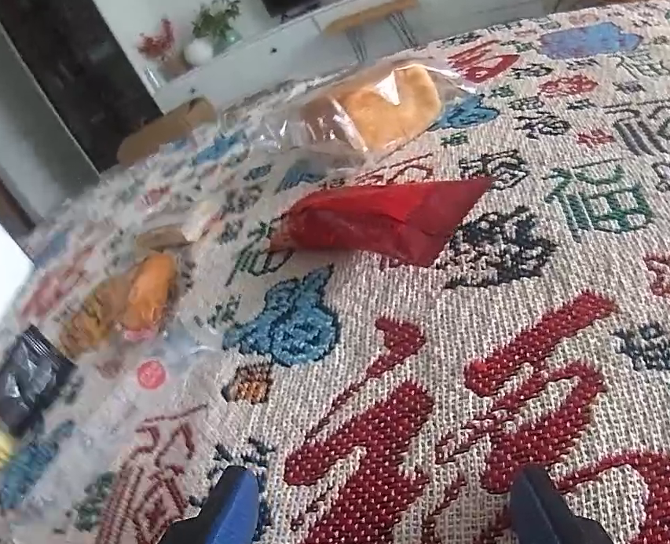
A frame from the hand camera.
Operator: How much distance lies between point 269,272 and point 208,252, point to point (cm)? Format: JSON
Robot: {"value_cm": 7.2}
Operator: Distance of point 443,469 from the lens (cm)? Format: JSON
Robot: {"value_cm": 12.7}
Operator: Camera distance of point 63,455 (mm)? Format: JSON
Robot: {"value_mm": 214}
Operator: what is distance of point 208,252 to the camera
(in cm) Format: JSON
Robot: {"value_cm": 30.1}
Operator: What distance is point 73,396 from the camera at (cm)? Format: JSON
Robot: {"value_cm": 25.2}
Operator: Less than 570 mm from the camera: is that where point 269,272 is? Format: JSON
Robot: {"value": true}
